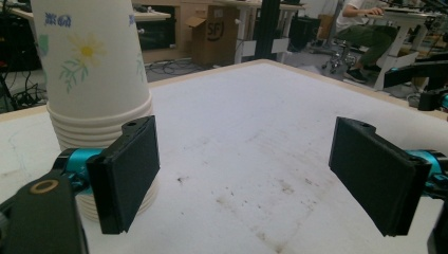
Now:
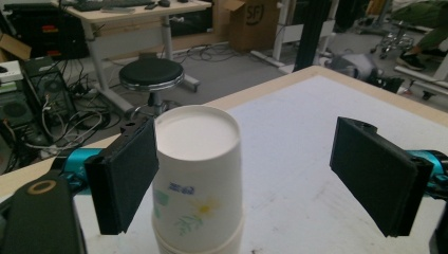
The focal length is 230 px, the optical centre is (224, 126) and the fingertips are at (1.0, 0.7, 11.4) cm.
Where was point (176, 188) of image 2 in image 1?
[52, 20]
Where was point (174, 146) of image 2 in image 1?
out of view
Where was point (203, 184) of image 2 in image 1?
[80, 15]
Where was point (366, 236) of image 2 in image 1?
[291, 164]
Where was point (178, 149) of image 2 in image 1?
out of view
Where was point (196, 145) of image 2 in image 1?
out of view
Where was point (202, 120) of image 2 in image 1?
out of view
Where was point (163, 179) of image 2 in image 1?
[37, 13]
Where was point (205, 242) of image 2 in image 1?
[95, 103]
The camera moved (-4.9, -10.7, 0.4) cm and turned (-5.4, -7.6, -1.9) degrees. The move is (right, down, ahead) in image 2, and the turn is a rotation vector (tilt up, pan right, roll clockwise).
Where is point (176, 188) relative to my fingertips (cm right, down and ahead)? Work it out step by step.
In image 1: (52, 20)
Lens distortion: small
With the camera's turn undone = (52, 20) rotated by (5.4, 7.6, 1.9) degrees = (92, -2)
Shift in y = -2 - 188 = -190 px
Pixels from centre = -2 - 126 = -128 px
Depth = (focal length · move down - pixels from centre · move ahead) / shift = (230 · (-10.7) - (-128) · 0.4) / (-190) = (-2461 - (-51.2)) / (-190) = -2409.8 / (-190) = 12.7 cm
Right of the camera = (x - centre x) · depth / focal length = (176 - 224) · 12.7 / 230 = -2.7 cm
Down from the camera = (y - centre y) · depth / focal length = (188 - 126) · 12.7 / 230 = 3.4 cm
From the fingertips = (right, down, depth) - fingertips = (-2.7, 3.4, 12.7) - (1.0, 0.7, 11.4) = (-3.7, 2.7, 1.3) cm
Is that point where the fingertips would close? no
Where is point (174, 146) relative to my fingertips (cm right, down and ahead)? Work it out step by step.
In image 1: out of view, so can't triangulate
Depth by eye ≈ 12.2 cm
Right of the camera = (x - centre x) · depth / focal length = (174 - 224) · 12.2 / 230 = -2.7 cm
Down from the camera = (y - centre y) · depth / focal length = (146 - 126) · 12.2 / 230 = 1.1 cm
From the fingertips = (right, down, depth) - fingertips = (-2.7, 1.1, 12.2) - (1.0, 0.7, 11.4) = (-3.7, 0.4, 0.8) cm
Is that point where the fingertips would close? maybe
